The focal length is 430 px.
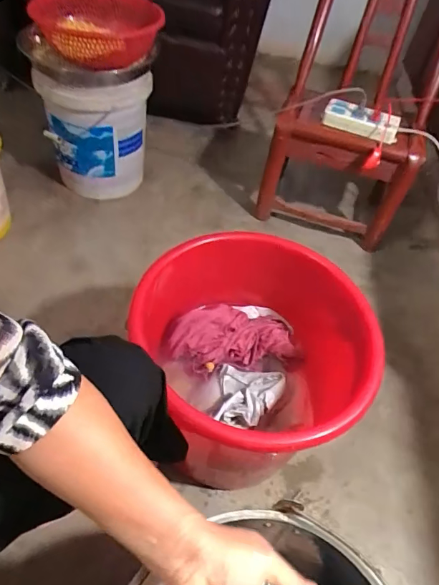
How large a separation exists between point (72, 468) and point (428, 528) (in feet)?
2.418

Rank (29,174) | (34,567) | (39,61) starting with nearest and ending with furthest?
(34,567), (39,61), (29,174)

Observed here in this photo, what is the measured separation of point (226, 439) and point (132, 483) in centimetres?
16.9

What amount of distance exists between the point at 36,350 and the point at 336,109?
1.057 metres

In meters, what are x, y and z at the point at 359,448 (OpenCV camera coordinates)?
(0.287, 0.322, 0.875)

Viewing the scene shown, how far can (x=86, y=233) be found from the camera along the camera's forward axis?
1174mm

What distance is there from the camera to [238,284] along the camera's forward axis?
2.739 feet

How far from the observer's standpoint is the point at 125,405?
16.92 inches

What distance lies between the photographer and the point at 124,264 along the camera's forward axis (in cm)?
111.3

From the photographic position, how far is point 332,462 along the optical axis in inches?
32.91

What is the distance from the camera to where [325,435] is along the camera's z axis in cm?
51.0

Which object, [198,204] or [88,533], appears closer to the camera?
[88,533]

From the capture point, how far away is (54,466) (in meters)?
0.341

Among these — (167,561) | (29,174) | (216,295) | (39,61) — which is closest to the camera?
(167,561)

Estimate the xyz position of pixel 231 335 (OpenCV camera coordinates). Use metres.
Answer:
(0.021, 0.075, 0.751)

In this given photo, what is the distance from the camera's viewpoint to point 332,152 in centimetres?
110.1

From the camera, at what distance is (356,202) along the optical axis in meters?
1.433

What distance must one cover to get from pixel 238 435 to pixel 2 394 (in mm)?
266

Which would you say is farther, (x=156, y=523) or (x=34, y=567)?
(x=34, y=567)

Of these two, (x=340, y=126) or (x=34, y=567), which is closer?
(x=34, y=567)

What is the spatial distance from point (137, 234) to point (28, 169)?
0.405 m

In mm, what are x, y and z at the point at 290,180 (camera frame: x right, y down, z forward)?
(249, -393, 1511)

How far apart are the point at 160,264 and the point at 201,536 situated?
1.349ft
